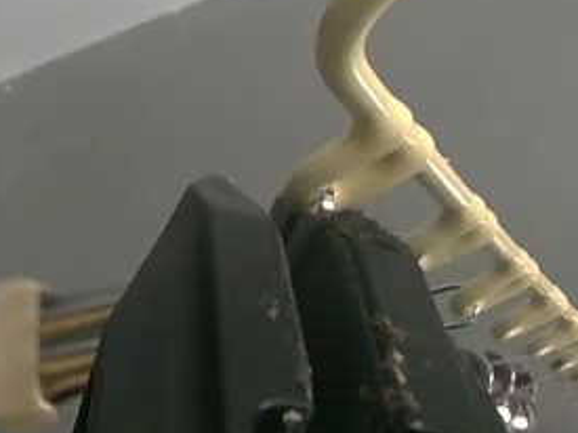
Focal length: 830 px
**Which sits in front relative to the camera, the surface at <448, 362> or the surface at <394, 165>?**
The surface at <448, 362>

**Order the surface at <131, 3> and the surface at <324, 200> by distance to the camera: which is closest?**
The surface at <324, 200>

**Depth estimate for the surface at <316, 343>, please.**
About 8 cm

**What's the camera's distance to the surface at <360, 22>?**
About 9 cm

